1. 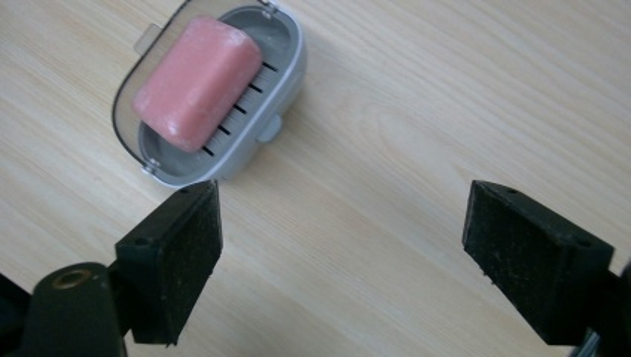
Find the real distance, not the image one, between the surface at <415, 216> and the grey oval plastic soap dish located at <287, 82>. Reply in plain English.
About 13.4 cm.
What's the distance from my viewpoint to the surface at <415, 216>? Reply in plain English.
The surface at <415, 216> sits about 24.3 cm away.
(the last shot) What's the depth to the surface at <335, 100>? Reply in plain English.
I'd estimate 24.8 cm.
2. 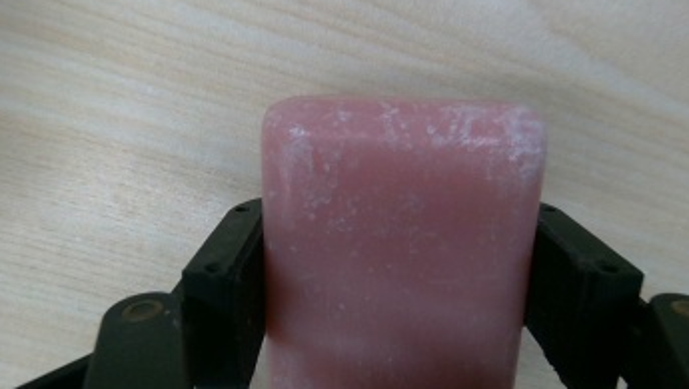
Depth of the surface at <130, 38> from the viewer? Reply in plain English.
About 10.8 cm.
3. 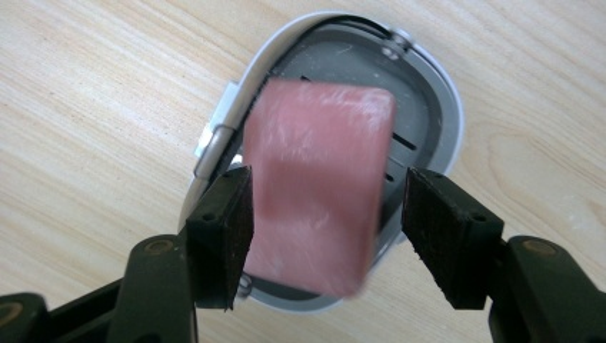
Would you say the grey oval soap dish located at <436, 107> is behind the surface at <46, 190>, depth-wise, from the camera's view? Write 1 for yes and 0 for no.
0
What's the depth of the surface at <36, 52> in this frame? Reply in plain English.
Somewhere near 16.8 cm.
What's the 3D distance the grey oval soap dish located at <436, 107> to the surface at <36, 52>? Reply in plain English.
Approximately 21.4 cm.
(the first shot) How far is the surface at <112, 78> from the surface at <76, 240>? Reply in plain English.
Straight line: 12.7 cm.
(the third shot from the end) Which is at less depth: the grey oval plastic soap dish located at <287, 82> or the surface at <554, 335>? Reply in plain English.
The surface at <554, 335> is the nearer one.
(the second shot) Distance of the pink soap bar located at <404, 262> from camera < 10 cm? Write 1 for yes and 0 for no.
1
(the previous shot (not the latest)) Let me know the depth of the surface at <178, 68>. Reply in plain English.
Looks like 10.8 cm.
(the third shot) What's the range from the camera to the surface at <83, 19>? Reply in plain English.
Looks like 16.2 cm.
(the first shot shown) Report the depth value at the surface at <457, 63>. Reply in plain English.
Approximately 24.9 cm.
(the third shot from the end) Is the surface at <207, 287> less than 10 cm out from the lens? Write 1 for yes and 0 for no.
0
